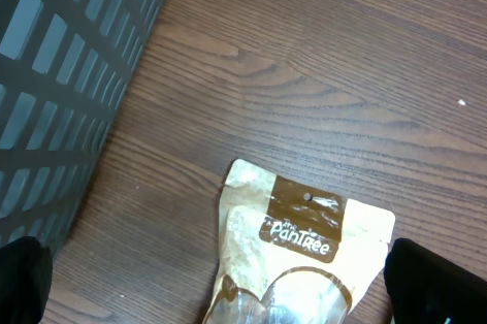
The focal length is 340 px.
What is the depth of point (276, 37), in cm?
33.5
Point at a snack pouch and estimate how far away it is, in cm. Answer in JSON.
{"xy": [304, 237], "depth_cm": 30.0}
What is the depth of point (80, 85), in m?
0.199
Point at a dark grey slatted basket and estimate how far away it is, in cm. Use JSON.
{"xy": [13, 29], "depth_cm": 12.3}
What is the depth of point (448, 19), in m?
0.331
